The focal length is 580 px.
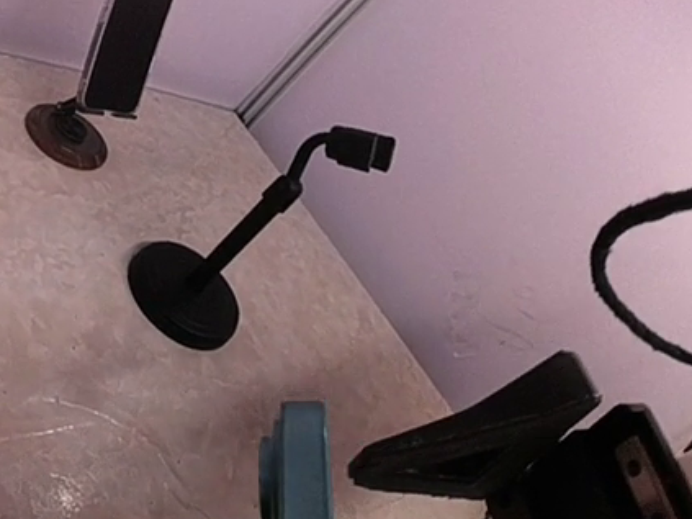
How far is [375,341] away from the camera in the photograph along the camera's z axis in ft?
2.422

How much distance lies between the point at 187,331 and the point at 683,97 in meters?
0.711

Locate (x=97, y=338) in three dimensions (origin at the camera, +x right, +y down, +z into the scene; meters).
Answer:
(-0.182, 0.057, 0.394)

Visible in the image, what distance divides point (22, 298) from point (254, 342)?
235 mm

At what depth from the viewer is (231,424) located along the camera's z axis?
1.444 feet

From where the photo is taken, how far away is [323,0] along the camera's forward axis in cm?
86.3

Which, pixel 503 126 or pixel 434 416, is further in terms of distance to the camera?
pixel 503 126

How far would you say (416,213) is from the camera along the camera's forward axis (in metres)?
0.878

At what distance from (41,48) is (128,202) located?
249 millimetres

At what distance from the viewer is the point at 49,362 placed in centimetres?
34.5

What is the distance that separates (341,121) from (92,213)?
530 mm

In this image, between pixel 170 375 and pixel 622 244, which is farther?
pixel 622 244

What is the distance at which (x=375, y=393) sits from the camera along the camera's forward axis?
0.653 meters

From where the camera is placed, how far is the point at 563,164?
780mm

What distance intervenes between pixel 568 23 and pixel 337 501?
0.713 m

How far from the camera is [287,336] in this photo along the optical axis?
0.590 metres

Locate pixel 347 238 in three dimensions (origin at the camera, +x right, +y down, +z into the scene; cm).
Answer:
(0.3, -3.4, 92.8)

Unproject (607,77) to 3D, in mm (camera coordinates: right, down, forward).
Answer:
(377, -261, 746)

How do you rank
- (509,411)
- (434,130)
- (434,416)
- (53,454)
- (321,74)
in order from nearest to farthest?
(509,411)
(53,454)
(434,416)
(434,130)
(321,74)

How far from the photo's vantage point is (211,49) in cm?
80.2

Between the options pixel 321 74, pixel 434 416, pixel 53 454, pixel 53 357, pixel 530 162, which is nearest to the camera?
pixel 53 454

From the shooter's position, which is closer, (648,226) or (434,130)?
(648,226)

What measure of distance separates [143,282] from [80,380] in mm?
122
